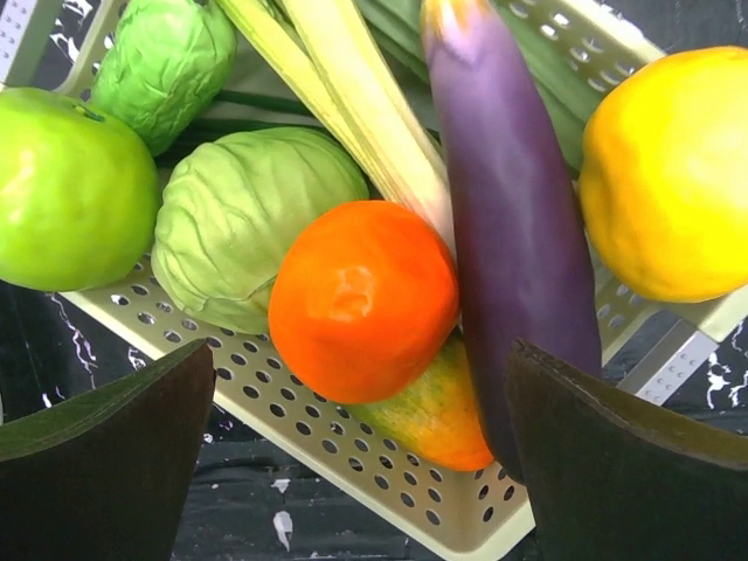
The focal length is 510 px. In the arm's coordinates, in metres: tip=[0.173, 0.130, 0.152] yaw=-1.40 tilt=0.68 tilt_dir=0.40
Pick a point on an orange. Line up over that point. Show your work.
Orange: pixel (365, 298)
Spot straight below the gripper: (366, 334)
Error right in the image ≈ 0.000 m
Error up in the image ≈ 0.012 m
Image right, in the arm's axes = (cos(yaw), sin(yaw)) = (cos(-1.40), sin(-1.40)) = (0.170, -0.985)
Image up, in the arm's axes = (-sin(yaw), cos(yaw)) = (0.985, 0.170)
Move = error right · image right + error up · image up = 0.000 · (0.170, -0.985) + 0.012 · (0.985, 0.170) = (0.012, 0.002) m
New position = tip + move = (0.173, 0.130) + (0.012, 0.002) = (0.185, 0.132) m
Length of the move = √(0.012² + 0.002²) = 0.012 m
Lined up already (within 0.02 m)? 0.012 < 0.02, so yes
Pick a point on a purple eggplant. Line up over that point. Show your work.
Purple eggplant: pixel (511, 221)
Spot straight below the gripper: (366, 334)
Error right in the image ≈ 0.046 m
Error up in the image ≈ 0.036 m
Image right, in the arm's axes = (cos(yaw), sin(yaw)) = (cos(-1.40), sin(-1.40)) = (0.170, -0.985)
Image up, in the arm's axes = (-sin(yaw), cos(yaw)) = (0.985, 0.170)
Move = error right · image right + error up · image up = 0.046 · (0.170, -0.985) + 0.036 · (0.985, 0.170) = (0.043, -0.039) m
New position = tip + move = (0.173, 0.130) + (0.043, -0.039) = (0.216, 0.091) m
Length of the move = √(0.043² + (-0.039)²) = 0.058 m
Lined up already (within 0.02 m)? 0.058 ≥ 0.02, so no
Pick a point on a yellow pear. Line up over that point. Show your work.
Yellow pear: pixel (715, 170)
Spot straight below the gripper: (366, 334)
Error right in the image ≈ 0.091 m
Error up in the image ≈ 0.051 m
Image right, in the arm's axes = (cos(yaw), sin(yaw)) = (cos(-1.40), sin(-1.40)) = (0.170, -0.985)
Image up, in the arm's axes = (-sin(yaw), cos(yaw)) = (0.985, 0.170)
Move = error right · image right + error up · image up = 0.091 · (0.170, -0.985) + 0.051 · (0.985, 0.170) = (0.066, -0.081) m
New position = tip + move = (0.173, 0.130) + (0.066, -0.081) = (0.239, 0.049) m
Length of the move = √(0.066² + (-0.081)²) = 0.104 m
Lined up already (within 0.02 m)? 0.104 ≥ 0.02, so no
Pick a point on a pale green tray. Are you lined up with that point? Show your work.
Pale green tray: pixel (254, 375)
Spot straight below the gripper: (366, 334)
Error right in the image ≈ -0.065 m
Error up in the image ≈ -0.044 m
Image right, in the arm's axes = (cos(yaw), sin(yaw)) = (cos(-1.40), sin(-1.40)) = (0.170, -0.985)
Image up, in the arm's axes = (-sin(yaw), cos(yaw)) = (0.985, 0.170)
Move = error right · image right + error up · image up = -0.065 · (0.170, -0.985) + (-0.044) · (0.985, 0.170) = (-0.054, 0.057) m
New position = tip + move = (0.173, 0.130) + (-0.054, 0.057) = (0.119, 0.187) m
Length of the move = √((-0.054)² + 0.057²) = 0.079 m
Lined up (within 0.02 m)? 0.079 ≥ 0.02, so no
